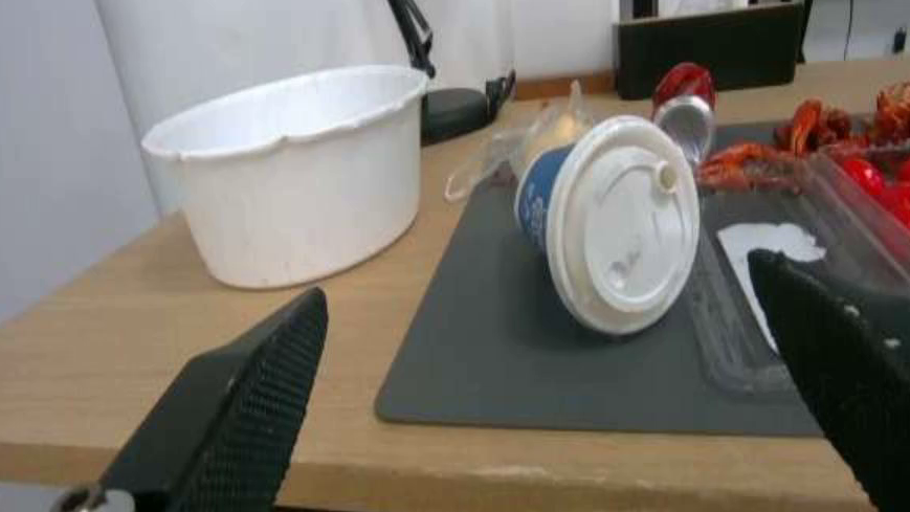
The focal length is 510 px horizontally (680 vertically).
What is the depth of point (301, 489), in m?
0.26
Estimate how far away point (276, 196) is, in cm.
36.1
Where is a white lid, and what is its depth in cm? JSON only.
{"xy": [623, 214], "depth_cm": 26.6}
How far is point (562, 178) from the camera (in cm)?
26.6
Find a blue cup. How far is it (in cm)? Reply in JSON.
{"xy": [532, 203], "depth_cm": 32.4}
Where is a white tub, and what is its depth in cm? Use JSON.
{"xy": [294, 170], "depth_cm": 35.5}
